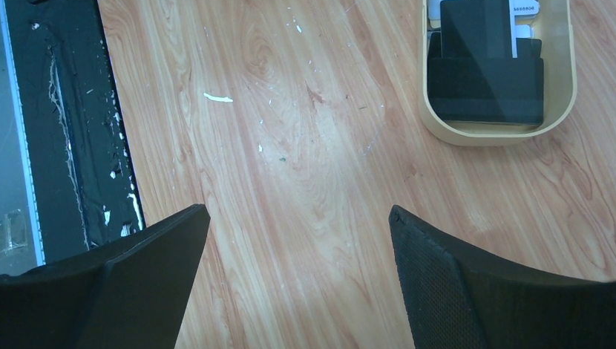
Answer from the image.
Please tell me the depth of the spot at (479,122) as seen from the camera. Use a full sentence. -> From the lens, the spot at (479,122) is about 10.1 inches away.
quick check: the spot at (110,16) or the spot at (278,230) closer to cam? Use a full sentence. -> Of the spot at (110,16) and the spot at (278,230), the camera is closer to the spot at (278,230).
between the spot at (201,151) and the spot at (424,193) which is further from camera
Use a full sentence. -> For the spot at (201,151) versus the spot at (424,193), the deeper object is the spot at (201,151).
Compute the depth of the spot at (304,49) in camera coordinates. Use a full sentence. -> The depth of the spot at (304,49) is 12.3 inches.
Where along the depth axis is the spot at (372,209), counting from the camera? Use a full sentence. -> The z-distance from the camera to the spot at (372,209) is 11.0 inches.
